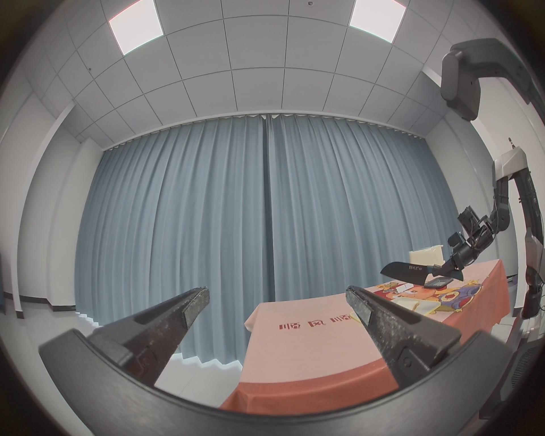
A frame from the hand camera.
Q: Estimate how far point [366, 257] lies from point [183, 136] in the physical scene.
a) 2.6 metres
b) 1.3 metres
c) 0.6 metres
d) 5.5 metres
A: a
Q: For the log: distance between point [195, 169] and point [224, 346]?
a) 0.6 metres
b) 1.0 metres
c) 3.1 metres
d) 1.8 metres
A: d
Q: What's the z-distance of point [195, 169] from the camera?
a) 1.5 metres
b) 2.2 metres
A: a
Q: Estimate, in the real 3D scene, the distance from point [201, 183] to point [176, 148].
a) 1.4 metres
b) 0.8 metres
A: b
